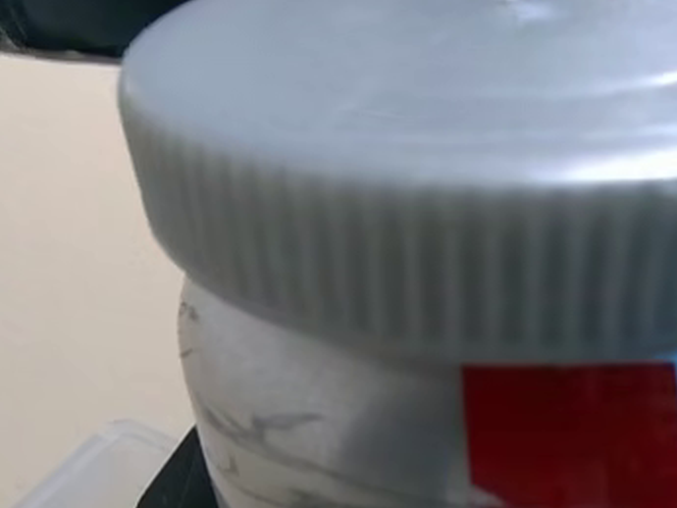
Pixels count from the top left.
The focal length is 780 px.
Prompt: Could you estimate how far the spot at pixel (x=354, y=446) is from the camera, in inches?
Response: I'd estimate 2.4 in.

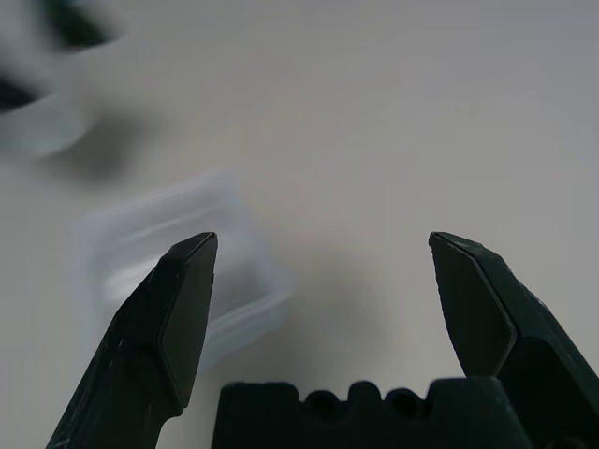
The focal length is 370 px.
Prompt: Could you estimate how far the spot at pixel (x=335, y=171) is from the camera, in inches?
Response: I'd estimate 12.0 in.

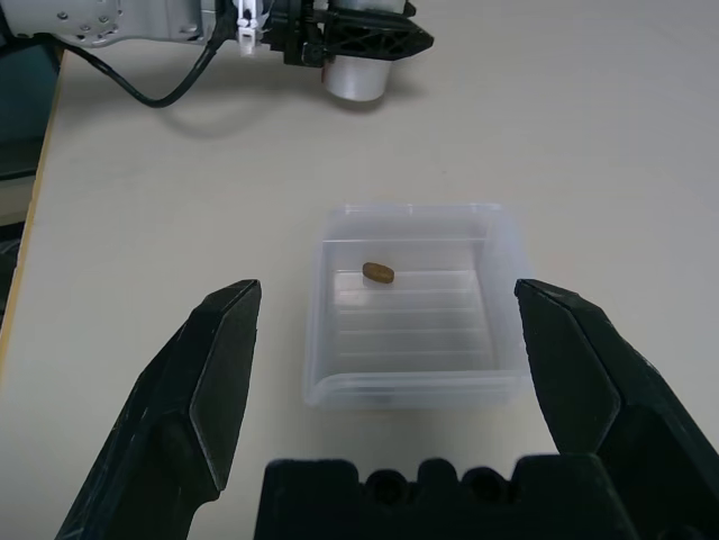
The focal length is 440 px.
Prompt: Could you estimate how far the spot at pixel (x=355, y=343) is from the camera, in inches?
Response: I'd estimate 9.2 in.

